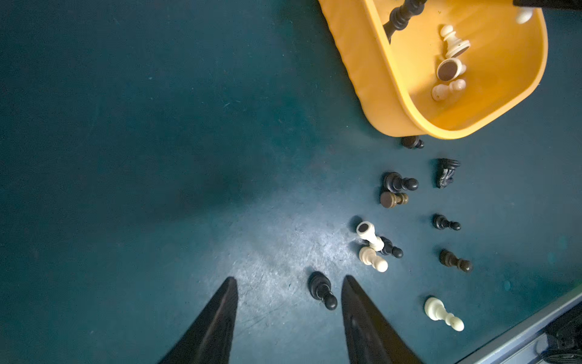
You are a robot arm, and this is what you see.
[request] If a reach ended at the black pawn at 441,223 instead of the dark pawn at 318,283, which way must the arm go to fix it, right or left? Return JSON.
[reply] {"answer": "left"}
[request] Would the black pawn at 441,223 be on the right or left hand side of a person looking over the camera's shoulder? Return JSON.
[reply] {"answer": "right"}
